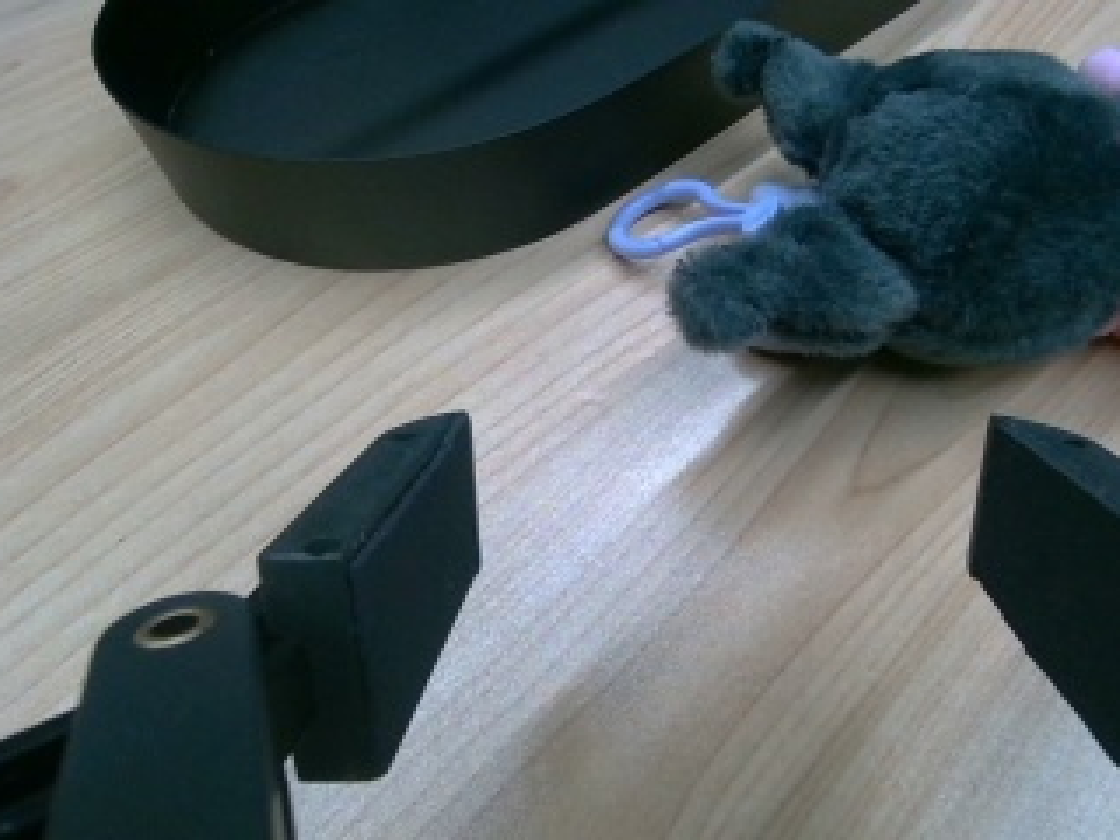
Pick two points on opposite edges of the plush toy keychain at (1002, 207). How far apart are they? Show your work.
True span: about 5.7 cm
Endpoints: (1000, 361), (1006, 53)
Apparent span = sqrt((1006 - 1000)^2 + (361 - 53)^2) = 308 px
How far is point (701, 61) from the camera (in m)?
0.185
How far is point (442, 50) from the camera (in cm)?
22.9
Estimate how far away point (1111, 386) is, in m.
0.156
